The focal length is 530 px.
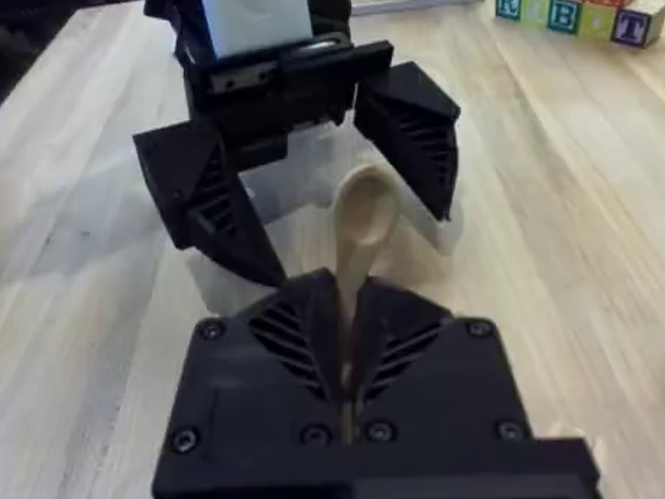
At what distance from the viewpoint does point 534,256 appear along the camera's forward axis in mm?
304

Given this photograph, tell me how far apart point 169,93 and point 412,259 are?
328 mm

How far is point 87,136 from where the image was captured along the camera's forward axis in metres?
0.478

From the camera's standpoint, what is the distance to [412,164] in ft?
0.995

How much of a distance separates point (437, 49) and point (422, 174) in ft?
0.838

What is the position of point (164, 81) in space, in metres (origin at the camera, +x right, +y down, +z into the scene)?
(-0.170, -0.170, 0.535)

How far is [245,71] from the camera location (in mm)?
296

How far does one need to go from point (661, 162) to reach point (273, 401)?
1.097 ft

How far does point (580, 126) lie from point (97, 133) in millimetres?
405

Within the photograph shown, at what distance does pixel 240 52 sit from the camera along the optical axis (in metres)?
0.300

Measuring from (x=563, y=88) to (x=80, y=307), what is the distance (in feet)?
1.281

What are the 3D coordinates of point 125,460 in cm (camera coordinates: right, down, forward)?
(-9.8, 10.0, 25.3)

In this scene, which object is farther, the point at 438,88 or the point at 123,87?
the point at 123,87

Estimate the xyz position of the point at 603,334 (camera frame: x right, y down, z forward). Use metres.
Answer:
(0.135, 0.042, 0.261)

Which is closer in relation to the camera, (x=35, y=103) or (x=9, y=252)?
(x=9, y=252)

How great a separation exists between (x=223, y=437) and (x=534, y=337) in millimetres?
201

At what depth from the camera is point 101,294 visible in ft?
1.097

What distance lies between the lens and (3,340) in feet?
1.045

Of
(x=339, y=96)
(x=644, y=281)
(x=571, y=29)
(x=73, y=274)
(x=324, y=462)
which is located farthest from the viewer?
(x=571, y=29)

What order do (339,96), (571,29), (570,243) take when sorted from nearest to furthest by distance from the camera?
(570,243) → (339,96) → (571,29)

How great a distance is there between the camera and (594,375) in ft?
0.811

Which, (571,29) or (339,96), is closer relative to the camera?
(339,96)

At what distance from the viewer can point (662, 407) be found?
0.232 metres
